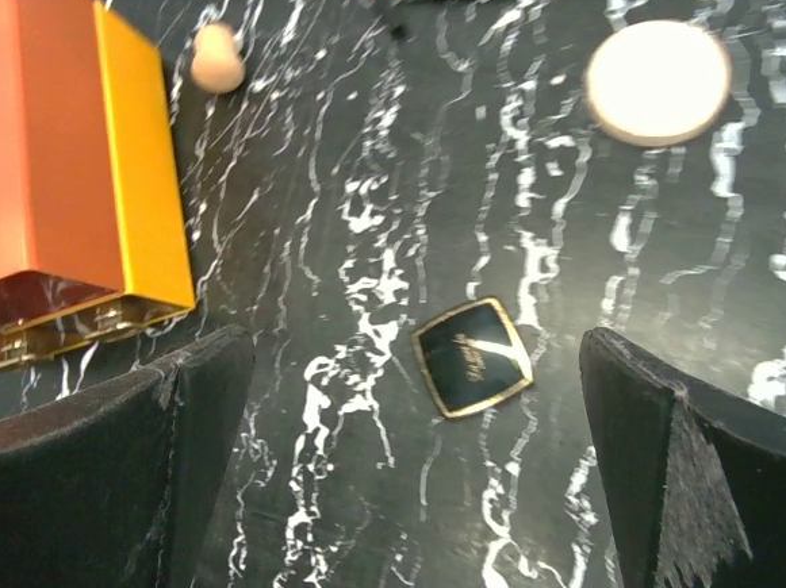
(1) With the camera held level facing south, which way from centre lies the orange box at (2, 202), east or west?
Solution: east
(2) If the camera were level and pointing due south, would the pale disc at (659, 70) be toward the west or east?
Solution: west
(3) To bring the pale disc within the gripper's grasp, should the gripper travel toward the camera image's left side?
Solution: no
